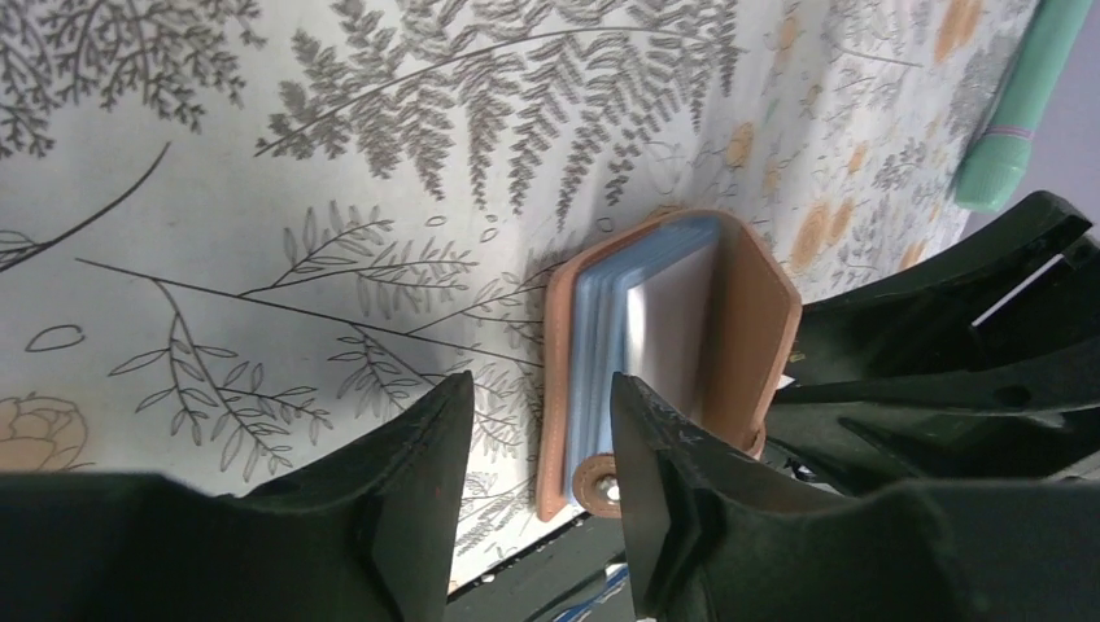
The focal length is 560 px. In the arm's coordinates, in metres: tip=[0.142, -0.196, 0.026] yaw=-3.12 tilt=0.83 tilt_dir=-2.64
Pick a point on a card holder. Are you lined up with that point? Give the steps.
Card holder: at (754, 310)
Spot straight below the gripper: (495, 356)
Error right in the image ≈ 0.078 m
Error up in the image ≈ 0.000 m
Image right, in the arm's axes = (cos(yaw), sin(yaw)) = (cos(-3.12), sin(-3.12)) = (-1.000, -0.022)
Image up, in the arm's axes = (-sin(yaw), cos(yaw)) = (0.022, -1.000)
Move = error right × image right + error up × image up = 0.078 × (-1.000, -0.022) + 0.000 × (0.022, -1.000) = (-0.078, -0.002) m
Goal = tip + move = (0.142, -0.196) + (-0.078, -0.002) = (0.064, -0.198) m
Length of the move = √((-0.078)² + (-0.002)²) = 0.078 m
Lined up (within 0.02 m)? 0.078 ≥ 0.02, so no
